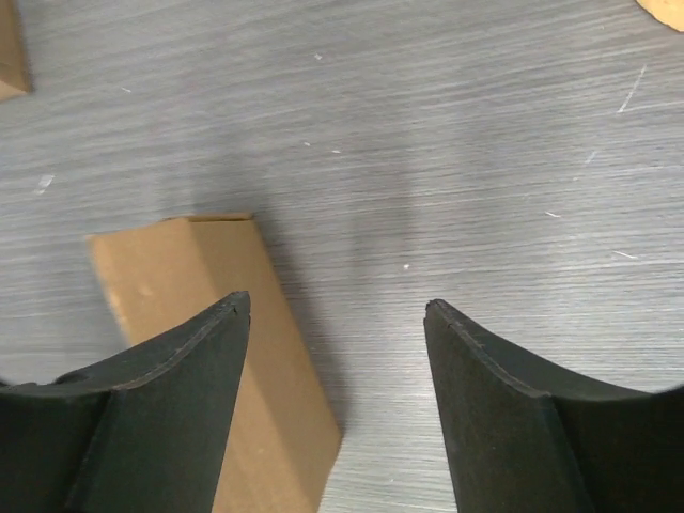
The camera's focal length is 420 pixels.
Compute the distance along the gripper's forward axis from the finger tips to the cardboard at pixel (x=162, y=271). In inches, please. 1.6
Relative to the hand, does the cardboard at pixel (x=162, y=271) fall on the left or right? left
